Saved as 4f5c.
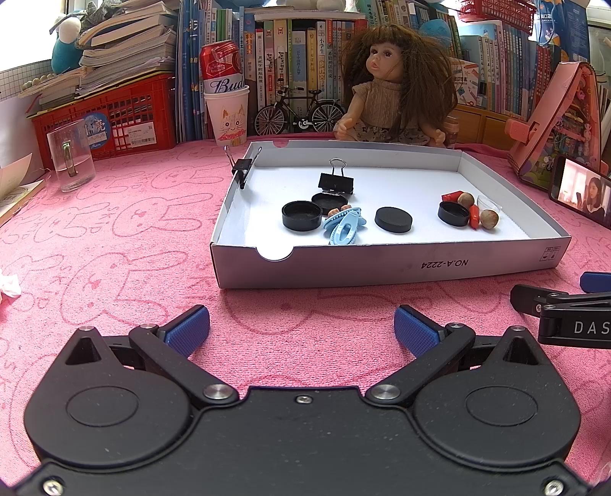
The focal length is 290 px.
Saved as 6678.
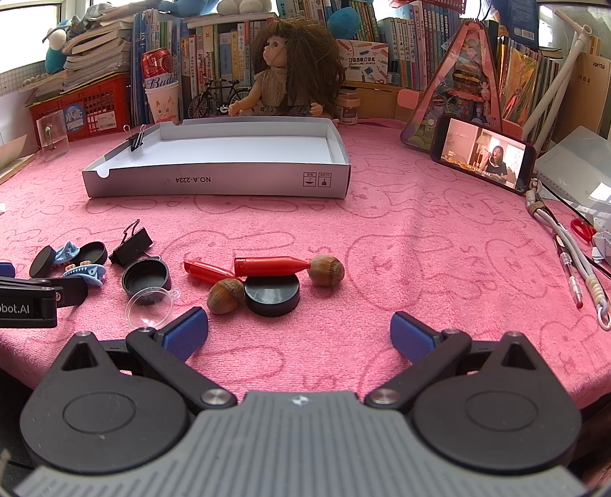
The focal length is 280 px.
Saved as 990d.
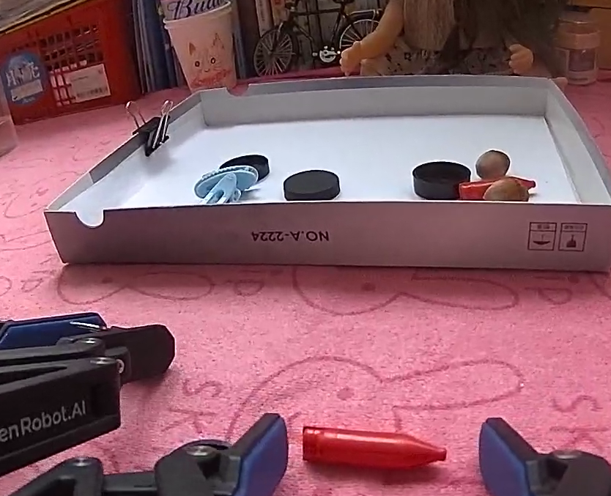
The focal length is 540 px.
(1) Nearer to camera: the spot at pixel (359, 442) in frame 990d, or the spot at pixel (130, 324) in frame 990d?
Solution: The spot at pixel (359, 442) in frame 990d
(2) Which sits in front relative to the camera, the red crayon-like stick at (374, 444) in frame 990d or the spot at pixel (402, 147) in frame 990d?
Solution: The red crayon-like stick at (374, 444) in frame 990d
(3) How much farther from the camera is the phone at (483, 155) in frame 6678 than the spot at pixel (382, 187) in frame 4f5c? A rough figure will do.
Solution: 49 mm
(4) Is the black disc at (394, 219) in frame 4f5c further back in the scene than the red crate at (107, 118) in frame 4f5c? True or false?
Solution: False
